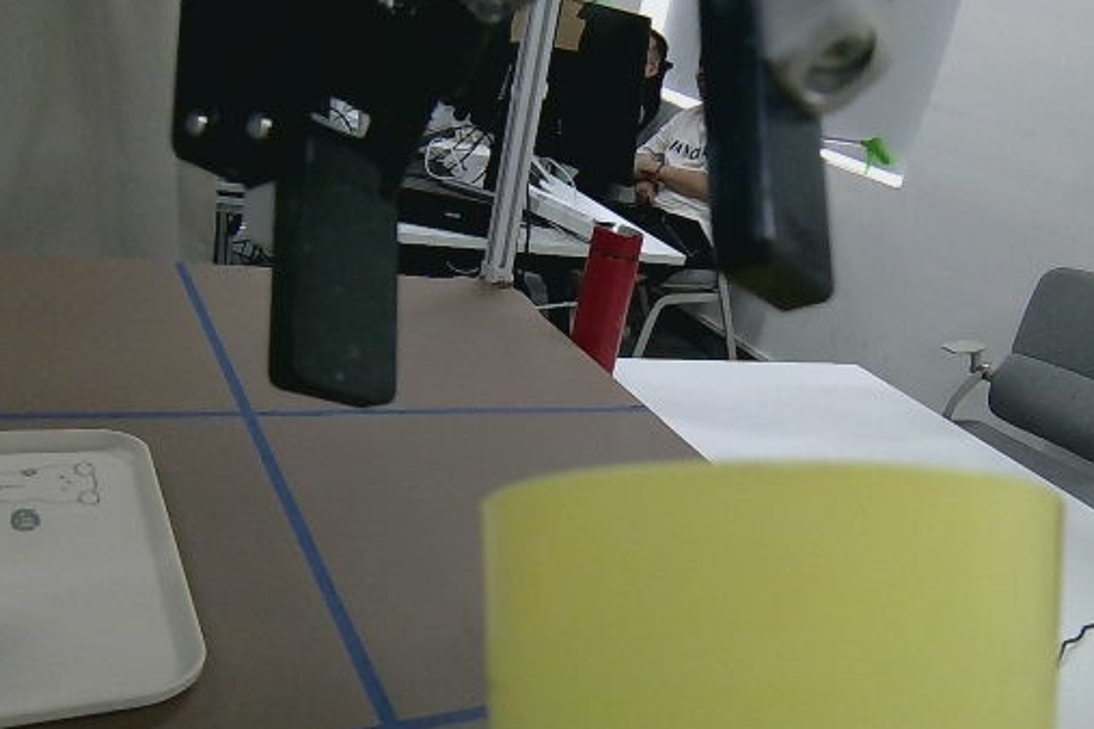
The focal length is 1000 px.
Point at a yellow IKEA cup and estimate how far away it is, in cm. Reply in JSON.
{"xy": [773, 674], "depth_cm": 10.8}
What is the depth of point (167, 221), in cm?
163.2
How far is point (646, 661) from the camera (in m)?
0.11
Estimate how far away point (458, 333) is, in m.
1.14
